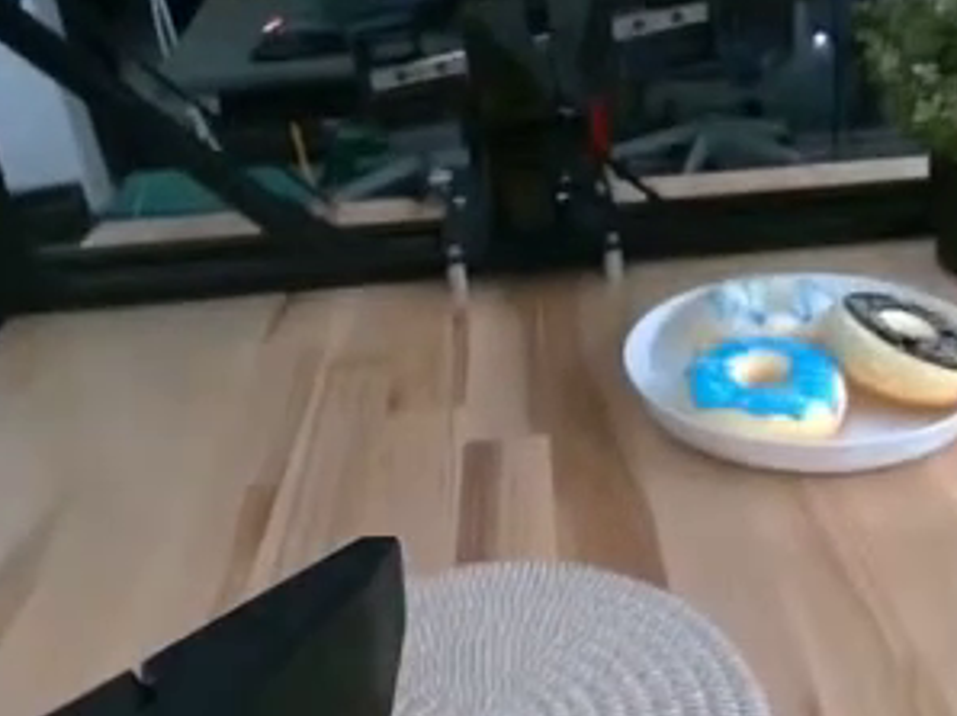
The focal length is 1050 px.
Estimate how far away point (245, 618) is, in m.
0.085
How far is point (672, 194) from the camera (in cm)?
80.9
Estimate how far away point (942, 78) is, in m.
0.585
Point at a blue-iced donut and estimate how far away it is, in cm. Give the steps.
Pixel: (762, 380)
Edge pixels: (692, 388), (846, 388)
Apparent span = 846 − 692 = 154 px
Real span ≈ 7.3 cm
Distance from the camera = focal length × real span / apparent span = 1050 × 7.3 / 154 = 49.8 cm
